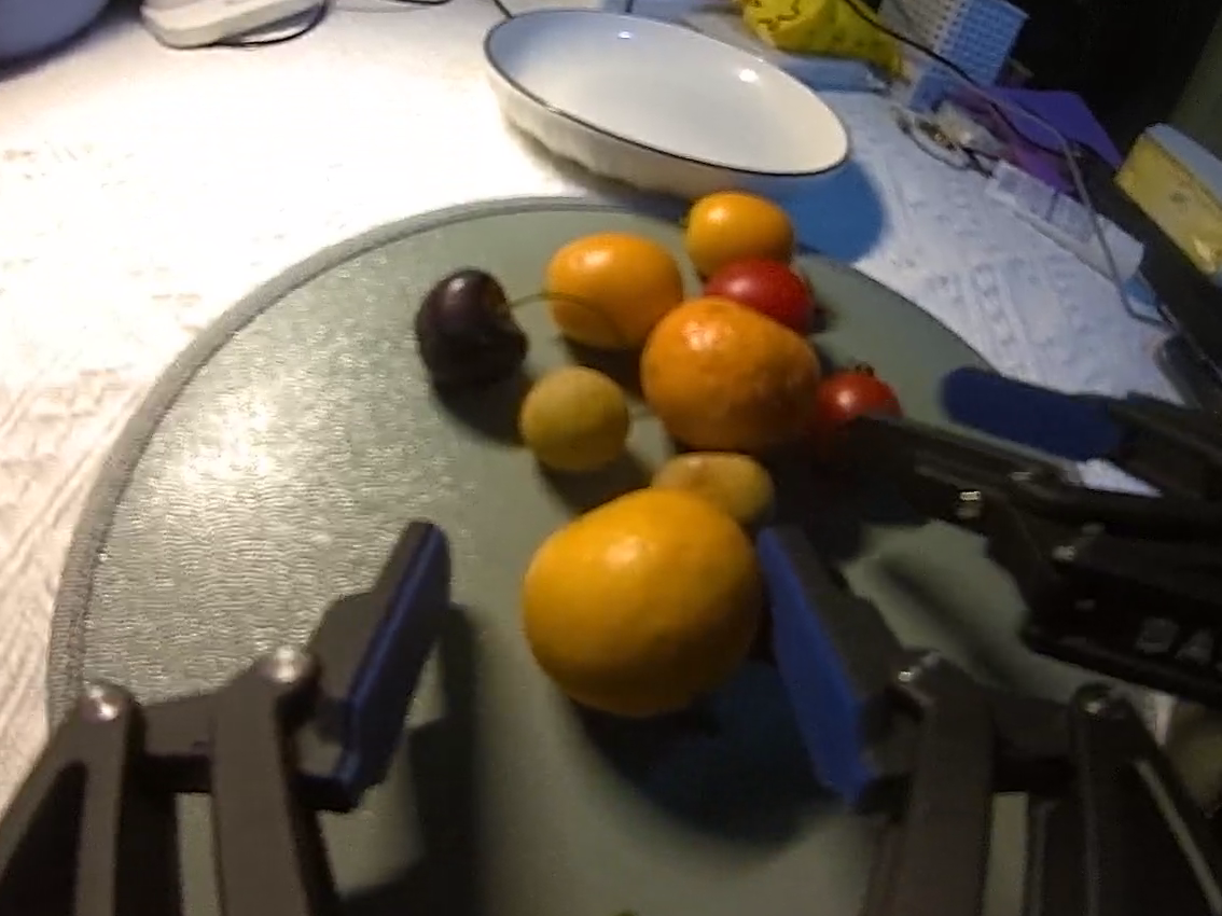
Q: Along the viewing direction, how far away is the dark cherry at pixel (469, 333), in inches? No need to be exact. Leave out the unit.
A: 6
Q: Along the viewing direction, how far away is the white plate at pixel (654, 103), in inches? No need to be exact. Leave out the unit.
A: 12
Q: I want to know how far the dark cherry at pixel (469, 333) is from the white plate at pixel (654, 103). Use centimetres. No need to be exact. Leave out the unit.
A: 21
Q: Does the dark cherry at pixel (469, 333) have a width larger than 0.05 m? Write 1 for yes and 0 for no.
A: 0
